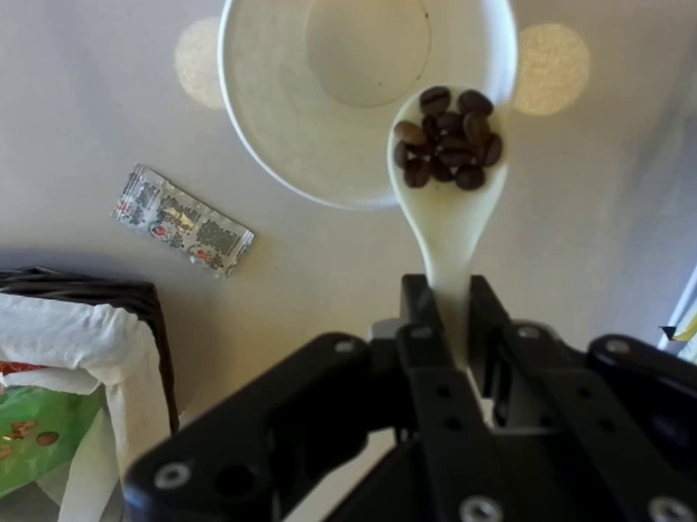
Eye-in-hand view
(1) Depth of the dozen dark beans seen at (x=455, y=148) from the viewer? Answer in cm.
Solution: Depth: 15.7 cm.
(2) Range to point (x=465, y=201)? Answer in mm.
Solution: Close to 158 mm.
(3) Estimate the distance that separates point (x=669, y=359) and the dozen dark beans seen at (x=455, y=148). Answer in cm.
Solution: roughly 7.8 cm
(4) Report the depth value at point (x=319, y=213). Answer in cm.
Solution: Close to 30.2 cm.
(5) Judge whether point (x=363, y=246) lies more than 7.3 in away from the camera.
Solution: yes
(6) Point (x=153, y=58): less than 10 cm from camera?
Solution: no
